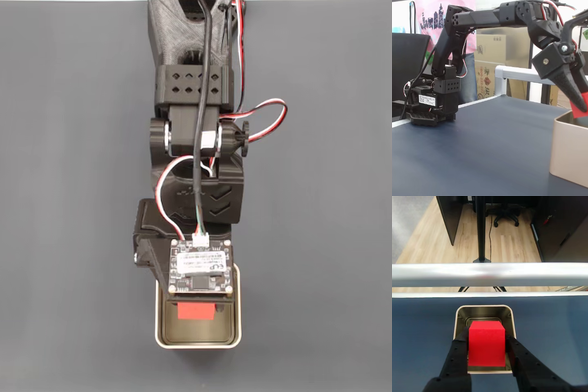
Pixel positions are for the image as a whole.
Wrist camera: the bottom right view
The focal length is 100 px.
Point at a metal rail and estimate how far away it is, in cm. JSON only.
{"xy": [484, 275], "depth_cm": 17.4}
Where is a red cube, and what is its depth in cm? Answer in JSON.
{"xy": [486, 343], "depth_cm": 11.1}
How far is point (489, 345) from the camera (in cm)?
11.1
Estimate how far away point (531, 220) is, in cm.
176.8
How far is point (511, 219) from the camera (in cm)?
180.2
